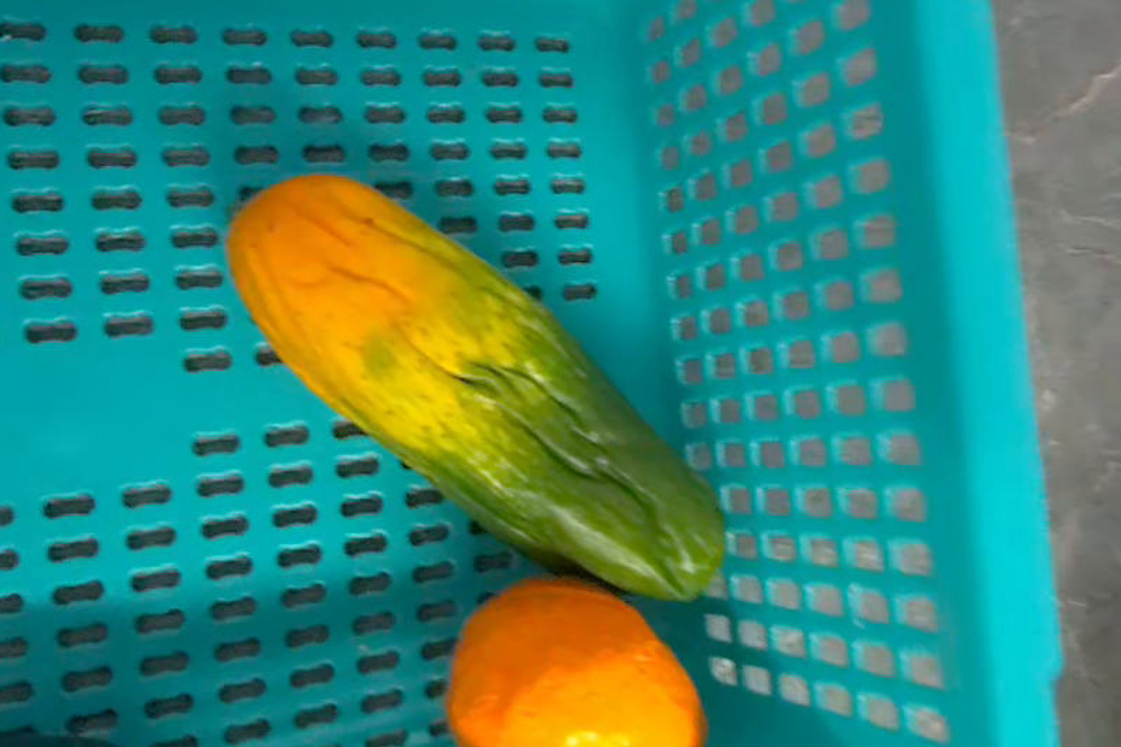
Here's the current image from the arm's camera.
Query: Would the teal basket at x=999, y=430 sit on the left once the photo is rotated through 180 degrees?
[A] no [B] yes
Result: [B]
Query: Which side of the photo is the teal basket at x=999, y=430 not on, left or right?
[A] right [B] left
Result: [B]
